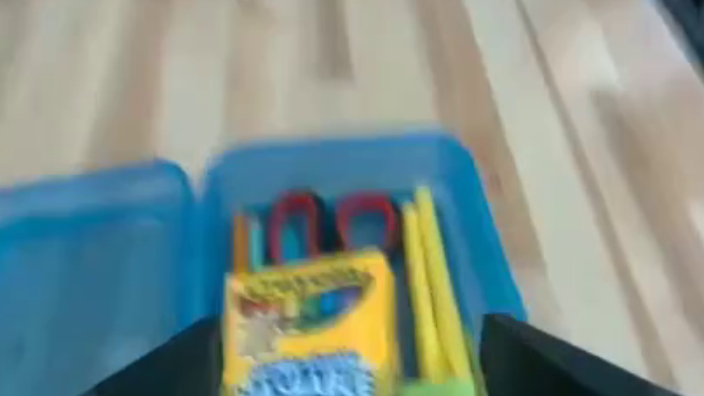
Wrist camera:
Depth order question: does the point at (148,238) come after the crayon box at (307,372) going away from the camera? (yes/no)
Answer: Yes
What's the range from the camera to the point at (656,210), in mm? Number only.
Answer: 326
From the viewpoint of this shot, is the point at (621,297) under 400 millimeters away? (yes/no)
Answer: Yes
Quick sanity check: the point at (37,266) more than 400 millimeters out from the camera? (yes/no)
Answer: No
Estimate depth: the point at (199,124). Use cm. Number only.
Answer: 35.6
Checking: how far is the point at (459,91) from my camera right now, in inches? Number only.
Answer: 15.0
